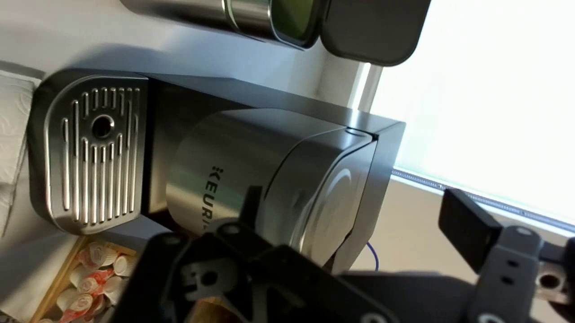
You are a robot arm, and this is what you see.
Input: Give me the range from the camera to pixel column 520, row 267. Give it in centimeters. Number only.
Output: 9.0
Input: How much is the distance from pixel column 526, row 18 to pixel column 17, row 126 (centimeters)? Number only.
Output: 107.4
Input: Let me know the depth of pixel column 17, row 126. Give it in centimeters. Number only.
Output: 33.4
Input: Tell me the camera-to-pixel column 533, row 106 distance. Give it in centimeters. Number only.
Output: 86.3
